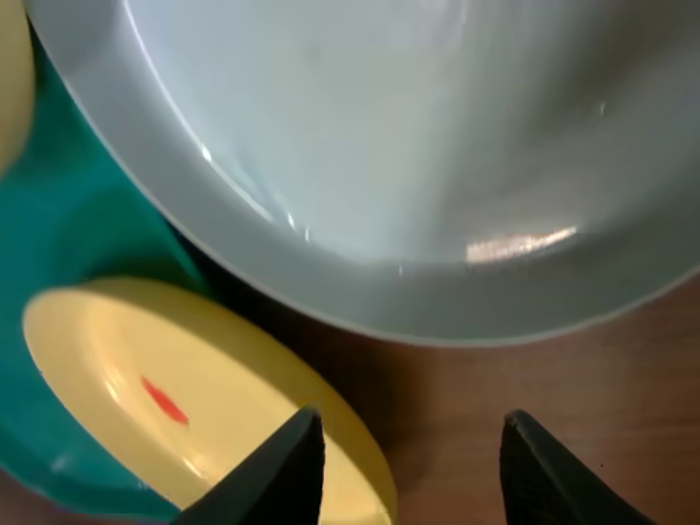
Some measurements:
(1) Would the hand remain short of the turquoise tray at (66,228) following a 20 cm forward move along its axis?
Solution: No
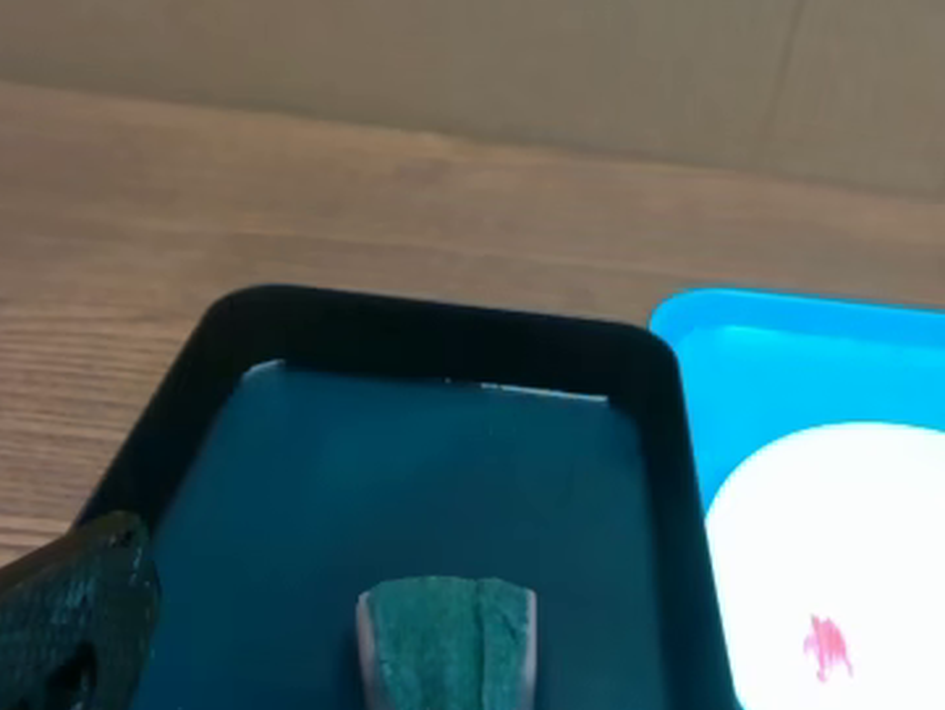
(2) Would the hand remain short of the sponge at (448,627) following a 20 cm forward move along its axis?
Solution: No
